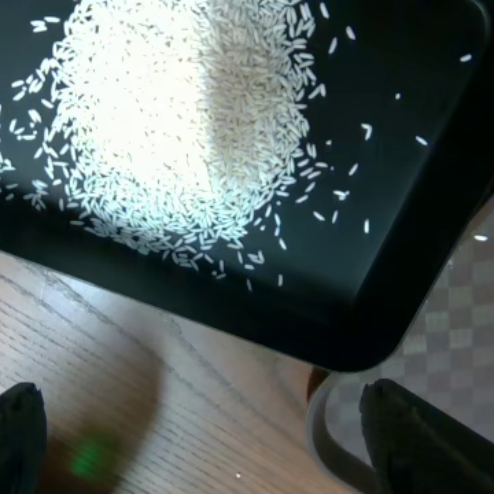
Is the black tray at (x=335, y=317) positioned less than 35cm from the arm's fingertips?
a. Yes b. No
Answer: a
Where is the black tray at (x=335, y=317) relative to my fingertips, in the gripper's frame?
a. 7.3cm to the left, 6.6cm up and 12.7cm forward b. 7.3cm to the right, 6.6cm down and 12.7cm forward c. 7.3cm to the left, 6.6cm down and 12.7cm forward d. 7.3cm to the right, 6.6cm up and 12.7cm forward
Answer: b
